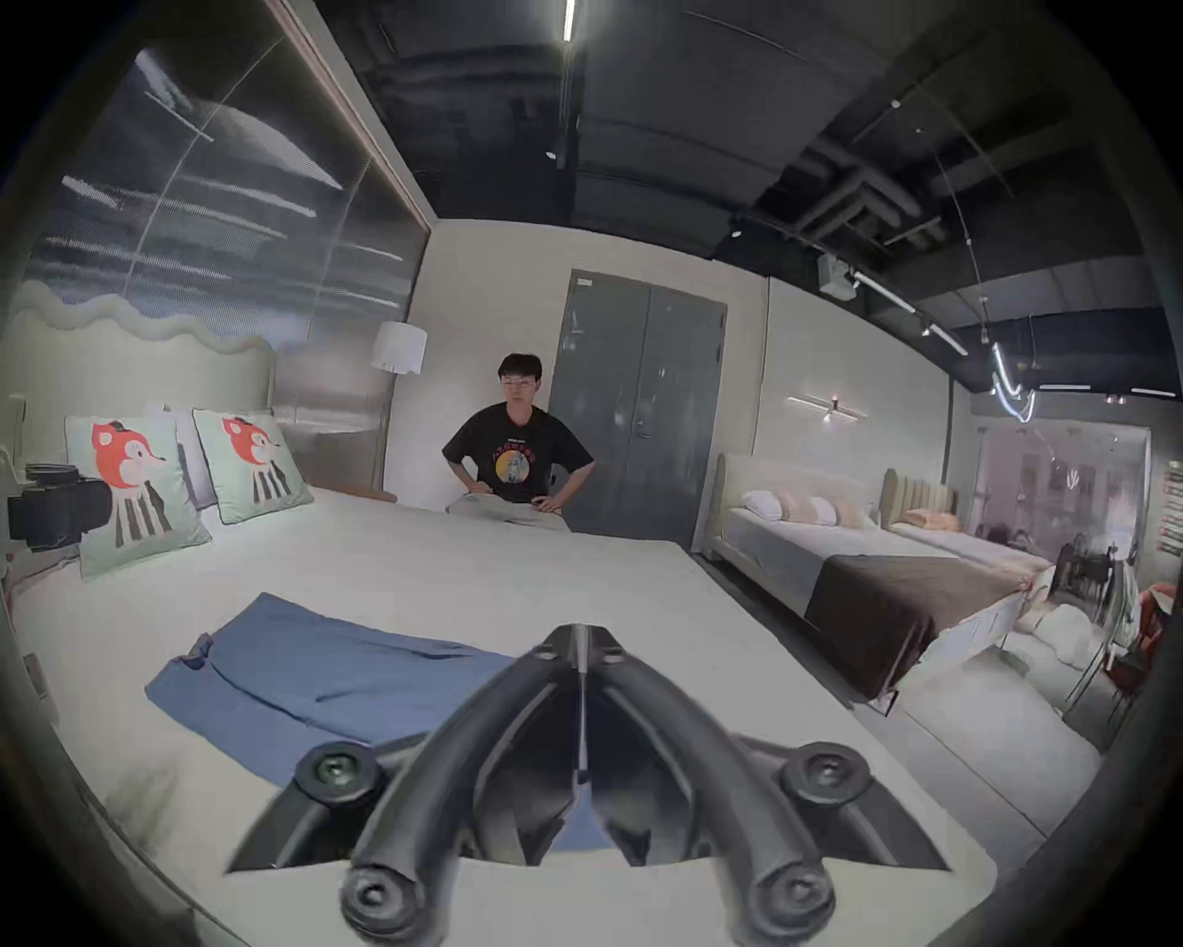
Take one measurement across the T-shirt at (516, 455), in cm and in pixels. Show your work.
True size: about 44.8 cm
Edges: (493, 490), (546, 413)
Apparent size = sqrt((546 - 493)^2 + (490 - 413)^2) = 93 px
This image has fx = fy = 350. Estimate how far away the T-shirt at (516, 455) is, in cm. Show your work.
Distance from the camera = focal length * true size / apparent size = 350 * 44.8 / 93 = 168.6 cm
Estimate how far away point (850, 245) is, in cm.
269.0
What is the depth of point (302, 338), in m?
1.402
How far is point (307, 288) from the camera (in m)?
1.315
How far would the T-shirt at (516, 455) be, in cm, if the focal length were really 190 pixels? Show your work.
Distance from the camera = focal length * true size / apparent size = 190 * 44.8 / 93 = 91.5 cm
